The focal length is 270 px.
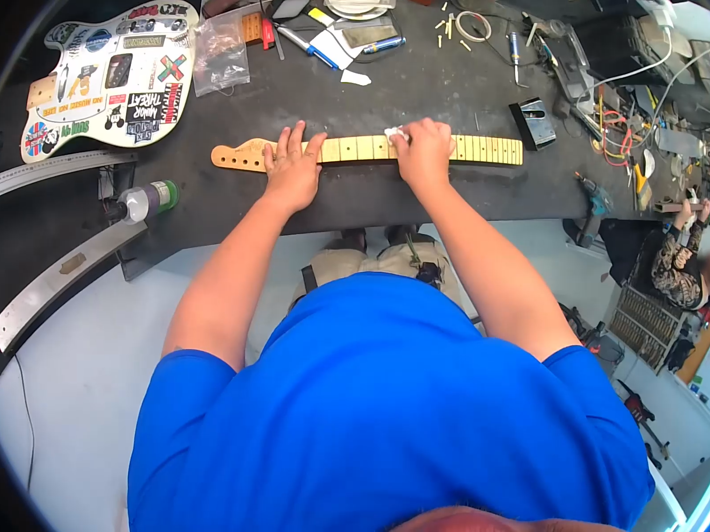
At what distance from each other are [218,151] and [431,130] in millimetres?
411

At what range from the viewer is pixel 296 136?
0.453m

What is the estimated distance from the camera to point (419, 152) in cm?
40.7

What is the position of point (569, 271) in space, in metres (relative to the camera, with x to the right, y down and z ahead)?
(1.576, 0.044, 1.554)

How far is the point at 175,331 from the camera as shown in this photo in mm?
255

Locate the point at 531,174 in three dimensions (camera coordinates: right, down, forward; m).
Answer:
(0.423, -0.224, 0.531)

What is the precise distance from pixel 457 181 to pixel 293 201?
34.5 cm

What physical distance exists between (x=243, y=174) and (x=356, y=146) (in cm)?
23.4

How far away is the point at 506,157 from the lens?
491mm

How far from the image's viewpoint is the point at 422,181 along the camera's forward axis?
1.368ft

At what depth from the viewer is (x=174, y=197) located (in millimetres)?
480

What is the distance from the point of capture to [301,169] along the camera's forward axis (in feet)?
1.465

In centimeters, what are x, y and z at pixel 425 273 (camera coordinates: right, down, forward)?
(15.2, 1.7, 57.3)

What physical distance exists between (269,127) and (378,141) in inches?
8.66

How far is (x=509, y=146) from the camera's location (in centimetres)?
48.5

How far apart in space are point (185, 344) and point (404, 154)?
0.437 m

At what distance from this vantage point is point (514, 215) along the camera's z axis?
1.898ft

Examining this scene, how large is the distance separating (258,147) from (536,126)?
0.609 m
